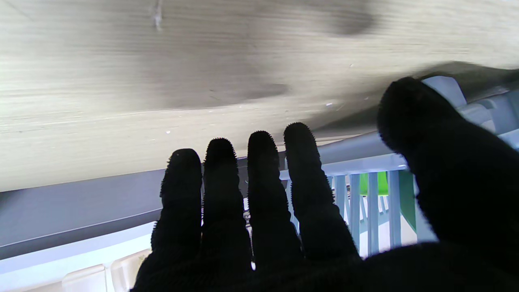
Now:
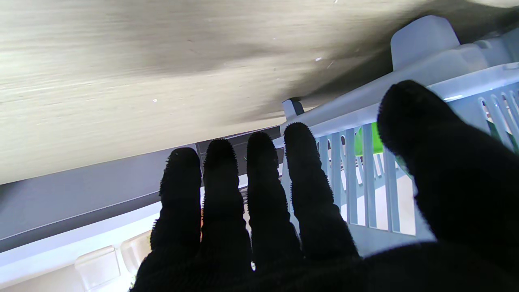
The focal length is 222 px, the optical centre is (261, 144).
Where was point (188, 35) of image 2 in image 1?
[210, 86]
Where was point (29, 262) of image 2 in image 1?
[17, 275]
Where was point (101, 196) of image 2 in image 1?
[98, 211]
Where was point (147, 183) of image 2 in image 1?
[146, 201]
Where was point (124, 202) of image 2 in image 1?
[121, 219]
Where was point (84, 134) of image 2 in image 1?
[93, 155]
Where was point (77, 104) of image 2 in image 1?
[93, 133]
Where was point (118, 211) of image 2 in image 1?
[113, 228]
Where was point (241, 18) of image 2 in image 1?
[261, 75]
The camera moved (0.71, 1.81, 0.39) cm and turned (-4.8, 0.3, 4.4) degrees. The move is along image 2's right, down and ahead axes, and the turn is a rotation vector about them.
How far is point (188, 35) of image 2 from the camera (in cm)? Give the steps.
Match in image 1: (210, 86)
Lens distortion: small
With the camera's turn undone = (210, 86) rotated by (4.8, -0.3, -4.4) degrees = (202, 70)
Disparity in y = 70 − 35 = 35 px
Pixels from centre = 70 − 144 = -74 px
Depth = (focal length × move down − pixels from centre × move ahead) / disparity = (222 × 1.81 − (-74) × 0.39) / 35 = (401.82 − (-28.86)) / 35 = 430.68 / 35 = 12.3 cm
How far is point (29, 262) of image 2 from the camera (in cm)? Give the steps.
Match in image 1: (17, 275)
Lens distortion: too large to triangulate
Depth ≈ 42.5 cm
